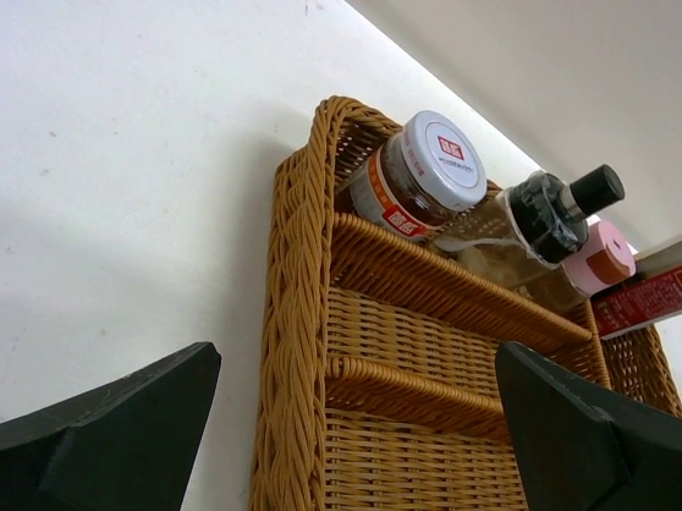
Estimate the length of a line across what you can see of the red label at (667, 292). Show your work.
True size ≈ 3.5 cm
Endpoints: (660, 275), (675, 312)
Size in the image = √((675 − 660)² + (312 − 275)²) = 40 px
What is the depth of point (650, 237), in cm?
75.7
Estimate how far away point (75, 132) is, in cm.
24.9
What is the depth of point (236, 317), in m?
0.264
